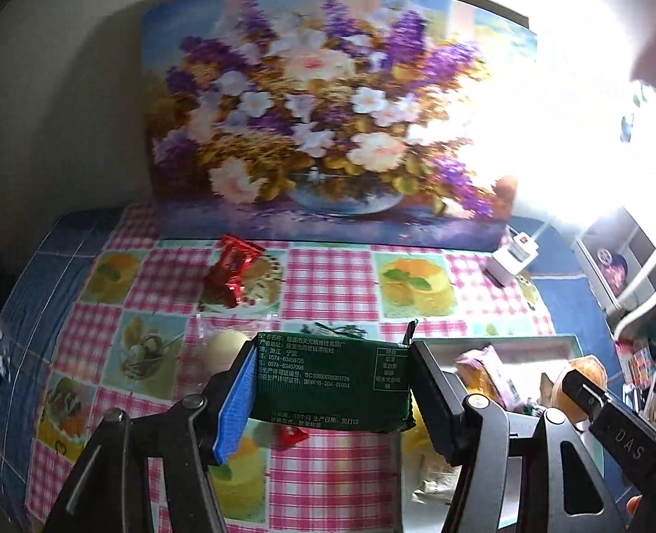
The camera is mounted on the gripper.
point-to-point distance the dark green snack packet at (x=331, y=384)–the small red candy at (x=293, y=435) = 18.9 centimeters.
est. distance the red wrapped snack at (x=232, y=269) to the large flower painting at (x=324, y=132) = 21.6 centimeters.
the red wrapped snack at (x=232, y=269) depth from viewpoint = 34.6 centimeters.
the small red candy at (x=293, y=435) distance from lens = 24.7 centimeters.
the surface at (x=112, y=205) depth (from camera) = 51.0 centimeters.
